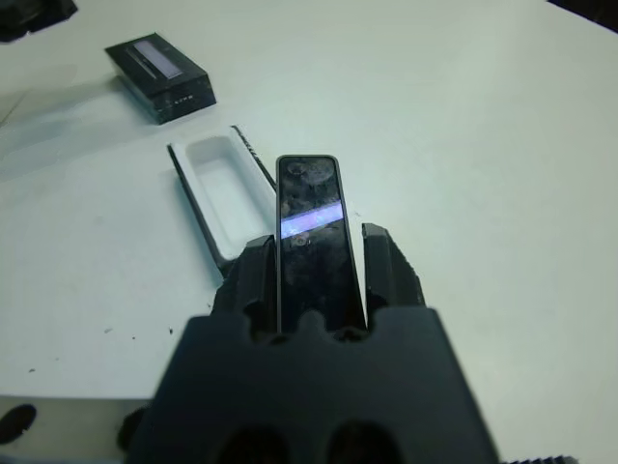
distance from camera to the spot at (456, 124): 0.24 meters.
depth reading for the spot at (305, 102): 0.26 meters.
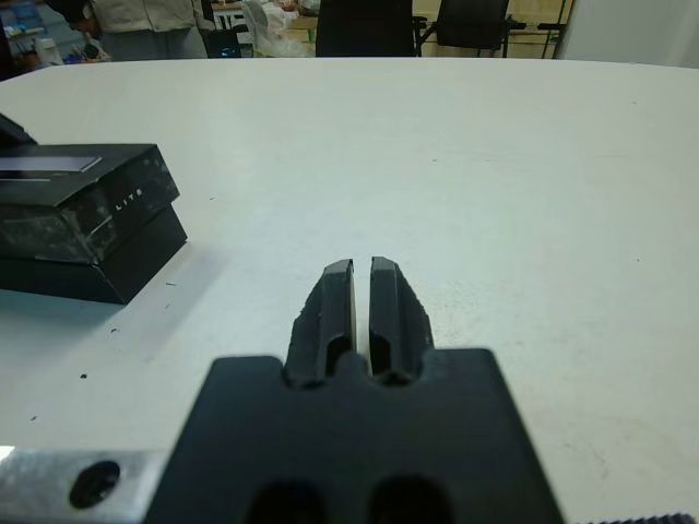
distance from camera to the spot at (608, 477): 0.08 meters.
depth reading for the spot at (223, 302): 0.13 meters.
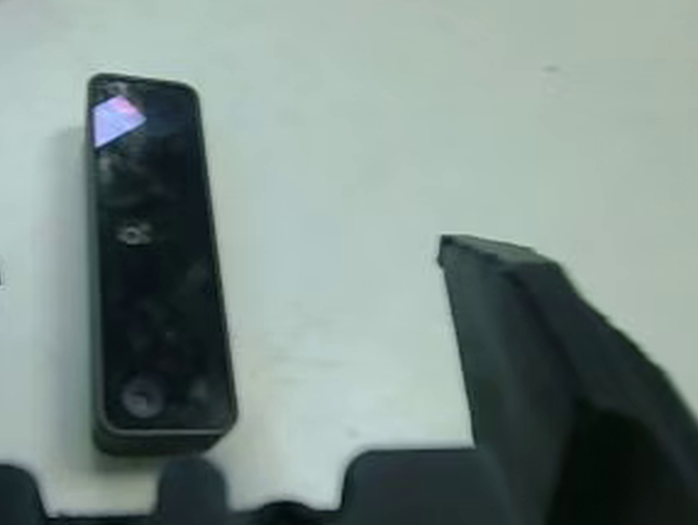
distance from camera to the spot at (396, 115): 0.21 meters.
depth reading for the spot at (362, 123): 0.21 meters.
